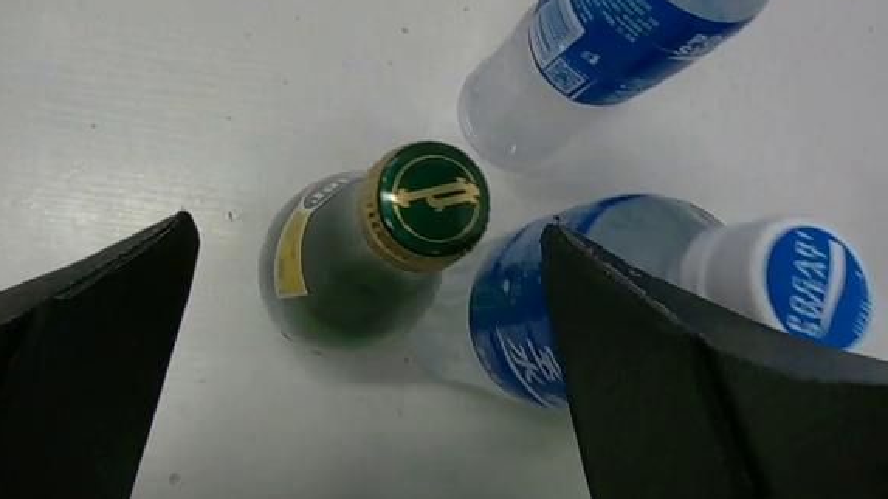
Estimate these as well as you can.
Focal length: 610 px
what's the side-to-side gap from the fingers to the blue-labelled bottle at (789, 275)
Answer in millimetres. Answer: right 83
